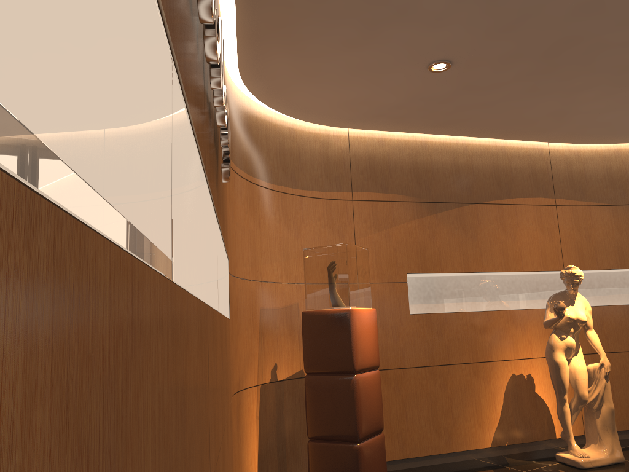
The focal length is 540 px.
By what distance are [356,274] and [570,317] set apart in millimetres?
2299

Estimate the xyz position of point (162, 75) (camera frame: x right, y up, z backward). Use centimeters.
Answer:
(-23, 25, -84)

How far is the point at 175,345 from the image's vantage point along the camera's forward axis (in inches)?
34.0

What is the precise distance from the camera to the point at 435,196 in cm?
574

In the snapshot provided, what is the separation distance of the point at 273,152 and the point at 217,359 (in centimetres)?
316

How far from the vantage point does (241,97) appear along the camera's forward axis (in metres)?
4.58

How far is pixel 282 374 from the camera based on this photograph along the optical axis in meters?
4.65

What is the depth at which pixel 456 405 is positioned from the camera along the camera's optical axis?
5394 mm

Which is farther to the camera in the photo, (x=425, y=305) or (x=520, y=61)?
(x=425, y=305)

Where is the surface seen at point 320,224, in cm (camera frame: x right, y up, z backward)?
(6, 11, -524)

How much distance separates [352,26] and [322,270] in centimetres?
181

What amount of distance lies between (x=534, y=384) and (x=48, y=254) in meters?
6.12

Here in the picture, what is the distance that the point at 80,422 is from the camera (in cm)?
37

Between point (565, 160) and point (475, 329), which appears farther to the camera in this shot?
point (565, 160)

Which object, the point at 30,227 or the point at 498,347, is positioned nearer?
the point at 30,227

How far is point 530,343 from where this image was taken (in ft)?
18.9

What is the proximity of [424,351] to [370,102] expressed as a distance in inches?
96.7

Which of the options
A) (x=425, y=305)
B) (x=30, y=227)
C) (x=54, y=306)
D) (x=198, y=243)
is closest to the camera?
(x=30, y=227)

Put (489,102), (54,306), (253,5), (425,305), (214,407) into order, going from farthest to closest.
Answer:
1. (425,305)
2. (489,102)
3. (253,5)
4. (214,407)
5. (54,306)

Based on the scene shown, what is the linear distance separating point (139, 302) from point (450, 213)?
543cm

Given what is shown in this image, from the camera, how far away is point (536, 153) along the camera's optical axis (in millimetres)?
6241

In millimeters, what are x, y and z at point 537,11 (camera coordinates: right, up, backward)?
(1448, 1452, -3534)

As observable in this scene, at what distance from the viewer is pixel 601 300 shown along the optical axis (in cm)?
613
